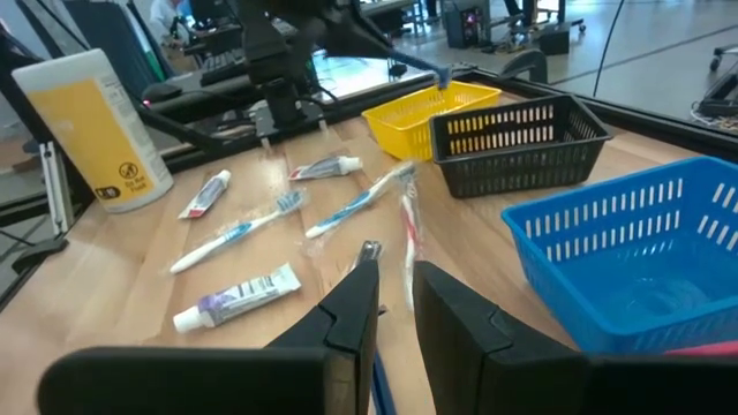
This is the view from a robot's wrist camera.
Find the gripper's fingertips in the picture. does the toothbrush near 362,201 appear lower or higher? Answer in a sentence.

The toothbrush near 362,201 is higher in the picture.

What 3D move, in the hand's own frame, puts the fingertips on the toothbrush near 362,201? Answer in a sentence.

The hand-frame displacement from the fingertips to the toothbrush near 362,201 is 1.5 cm to the left, 7.9 cm down and 29.0 cm forward.

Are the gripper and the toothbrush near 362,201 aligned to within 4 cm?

no

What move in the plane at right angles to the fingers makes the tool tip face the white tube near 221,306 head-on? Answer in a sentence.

Jog 12.5 cm to the left and 12.0 cm down.

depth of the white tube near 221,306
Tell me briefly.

29.7 cm, roughly.

